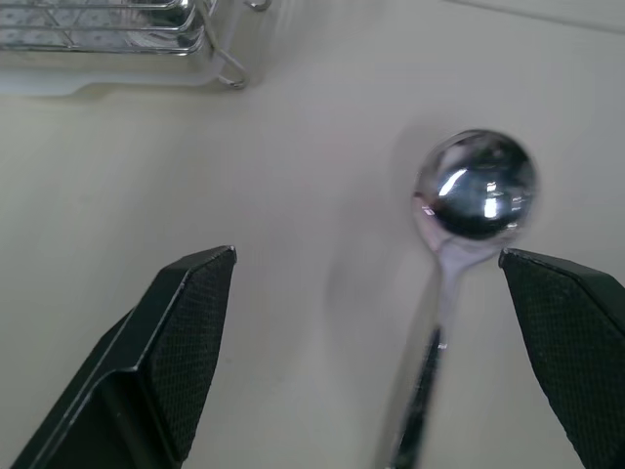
- What's the distance to point (524,224) from the camera position? Roughly is fine. Answer in a sentence.
- The camera sees point (524,224) at a depth of 14 centimeters.
- What's the distance to point (59,94) from the camera position? Roughly is fine. Answer in a sentence.
- The distance from the camera to point (59,94) is 19 centimeters.
- Say the depth of point (163,412). Roughly is fine. Answer in a sentence.
- The picture puts point (163,412) at a depth of 6 centimeters.
- How far away from the viewer does point (428,371) sit? Roughly is fine. Answer in a sentence.
- From the viewpoint of this photo, point (428,371) is 13 centimeters away.
- Looking at this photo, is point (602,316) farther from the camera than point (468,139)? Return a boolean.
- False
- If I'm looking through this camera, how far away is point (481,153)? Roughly is fine. Answer in a sentence.
- Point (481,153) lies at roughly 15 centimeters from the camera.
- What is the distance between point (468,139) and point (59,94), measured point to point? Roughly is fine. Answer in a sentence.
- Between point (468,139) and point (59,94), the distance is 20 centimeters.
